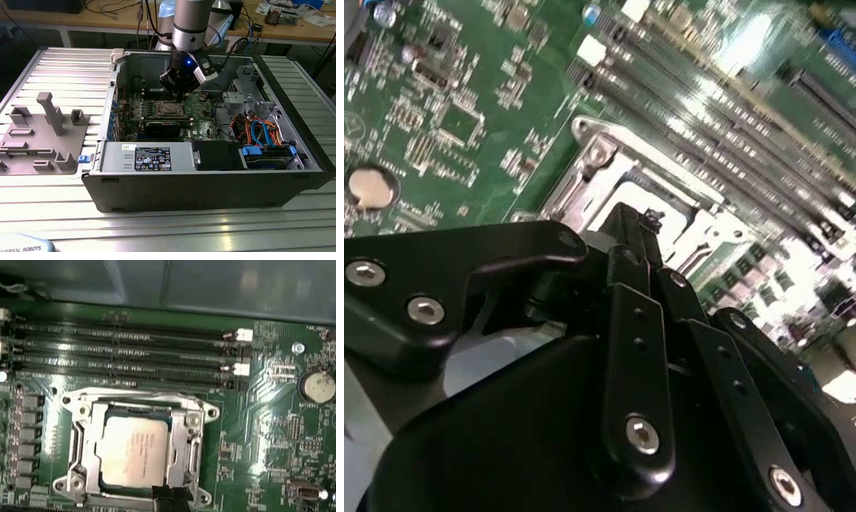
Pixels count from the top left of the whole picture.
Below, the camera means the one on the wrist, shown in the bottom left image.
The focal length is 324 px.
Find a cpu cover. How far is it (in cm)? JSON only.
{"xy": [81, 446], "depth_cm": 20.4}
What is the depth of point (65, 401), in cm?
20.8
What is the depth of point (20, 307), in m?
0.209
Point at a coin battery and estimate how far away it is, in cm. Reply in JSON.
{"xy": [317, 387], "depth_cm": 20.3}
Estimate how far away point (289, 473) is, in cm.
20.9
